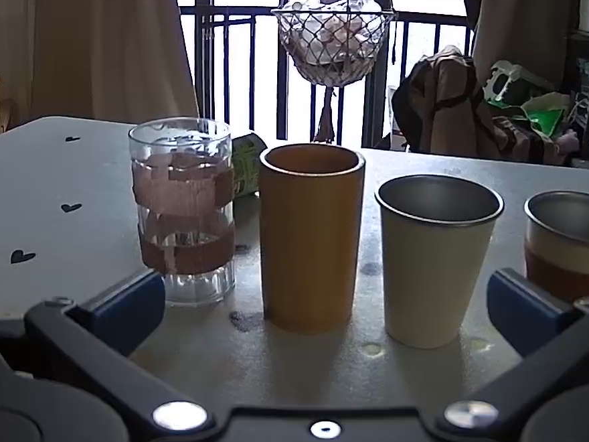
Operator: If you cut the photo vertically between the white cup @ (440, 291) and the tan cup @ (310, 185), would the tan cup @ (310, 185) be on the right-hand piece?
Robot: no
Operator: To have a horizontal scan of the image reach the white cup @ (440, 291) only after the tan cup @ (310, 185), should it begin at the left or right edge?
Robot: left
